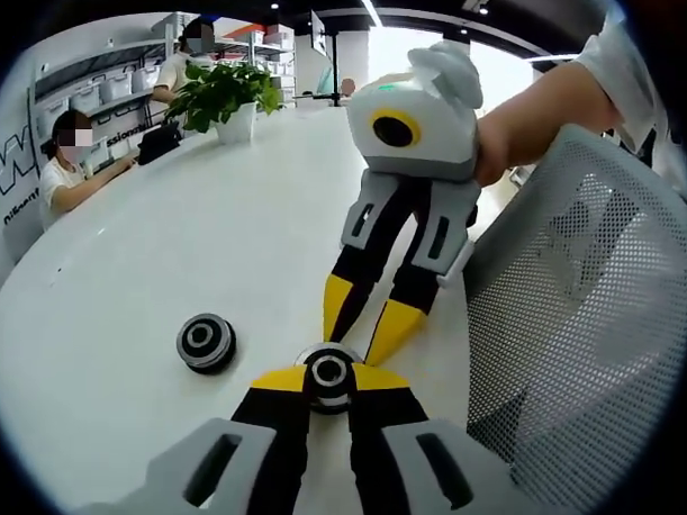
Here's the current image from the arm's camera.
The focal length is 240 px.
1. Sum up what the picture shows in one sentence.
Two yellow-tipped grippers are at the same small round part on a white tabletop, with a plant and people in the background.
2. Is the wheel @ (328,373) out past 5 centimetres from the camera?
Yes
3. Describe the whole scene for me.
Two grippers with yellow tips meet around a small black and silver round part on a white table, and a similar part sits to the left. A hand holds the far gripper, with a grey mesh basket on the right. Further back there's a potted plant on the table, people in white tops and shelves of bins.
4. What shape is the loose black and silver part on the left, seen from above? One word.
Round
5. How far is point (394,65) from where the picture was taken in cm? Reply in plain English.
373.1 centimetres.
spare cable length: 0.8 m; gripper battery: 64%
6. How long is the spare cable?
The spare cable is 0.8 m long.
